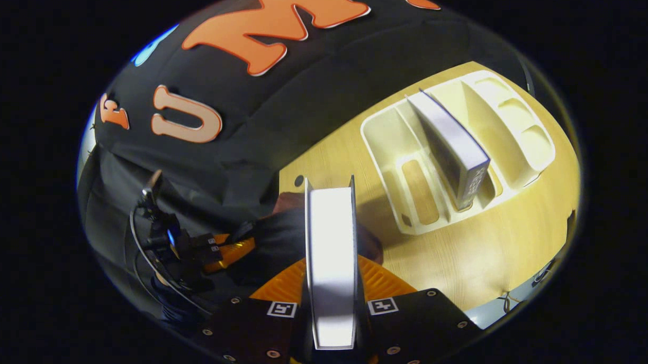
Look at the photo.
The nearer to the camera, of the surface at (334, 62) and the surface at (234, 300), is the surface at (234, 300).
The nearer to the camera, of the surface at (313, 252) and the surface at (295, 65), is the surface at (313, 252).
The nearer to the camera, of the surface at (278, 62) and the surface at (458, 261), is the surface at (458, 261).
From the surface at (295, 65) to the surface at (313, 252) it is 443 millimeters.
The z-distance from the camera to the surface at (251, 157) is 675 millimeters.
